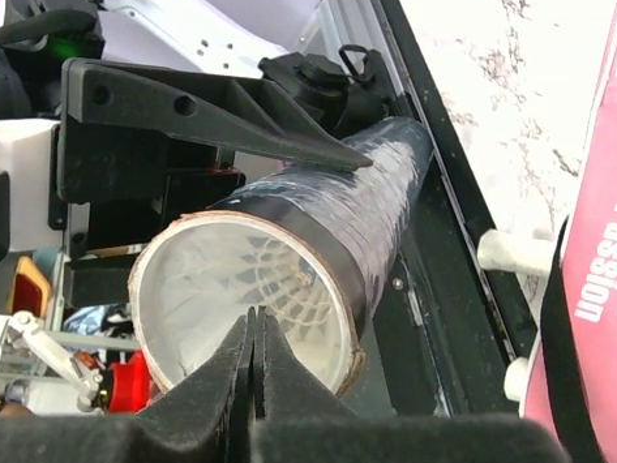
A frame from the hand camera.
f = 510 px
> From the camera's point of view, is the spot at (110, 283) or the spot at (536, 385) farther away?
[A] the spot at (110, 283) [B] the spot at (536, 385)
[B]
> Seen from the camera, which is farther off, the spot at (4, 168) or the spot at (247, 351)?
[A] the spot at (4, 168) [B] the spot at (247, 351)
[A]
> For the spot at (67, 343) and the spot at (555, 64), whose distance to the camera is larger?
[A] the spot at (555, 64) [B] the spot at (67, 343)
[B]
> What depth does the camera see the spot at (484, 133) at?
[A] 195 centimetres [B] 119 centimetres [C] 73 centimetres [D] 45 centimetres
[D]
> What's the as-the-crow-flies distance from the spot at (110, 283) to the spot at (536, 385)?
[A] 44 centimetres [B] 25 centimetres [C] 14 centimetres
[B]
